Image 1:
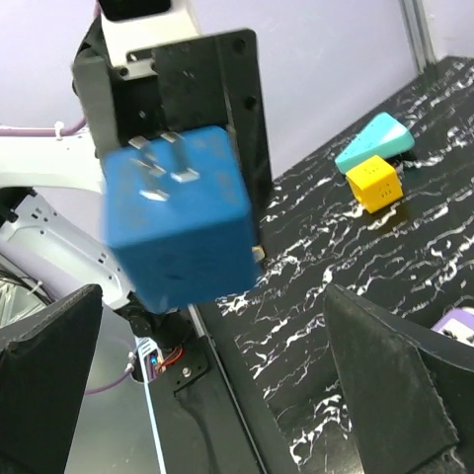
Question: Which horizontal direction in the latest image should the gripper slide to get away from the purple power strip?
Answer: left

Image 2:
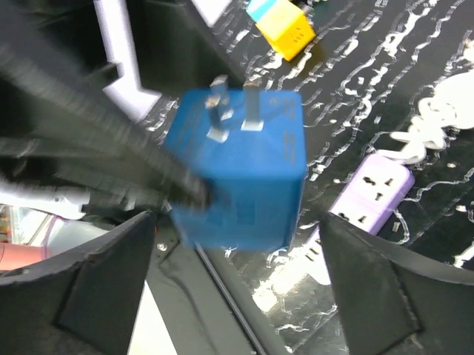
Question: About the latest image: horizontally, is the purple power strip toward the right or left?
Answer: right

